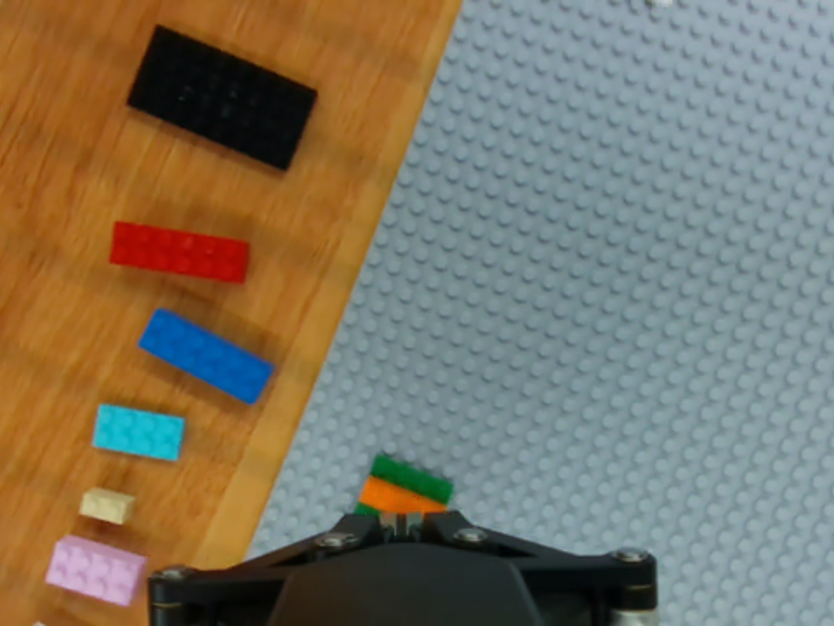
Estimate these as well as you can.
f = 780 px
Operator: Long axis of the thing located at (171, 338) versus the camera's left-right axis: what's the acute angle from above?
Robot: 27 deg.
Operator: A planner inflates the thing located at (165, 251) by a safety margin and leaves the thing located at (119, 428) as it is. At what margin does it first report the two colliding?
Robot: 2.1 inches.
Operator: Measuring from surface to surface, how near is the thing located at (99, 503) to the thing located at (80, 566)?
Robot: 0.4 inches.
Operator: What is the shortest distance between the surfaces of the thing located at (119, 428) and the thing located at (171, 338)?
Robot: 0.7 inches.
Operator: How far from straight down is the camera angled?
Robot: 2 deg.
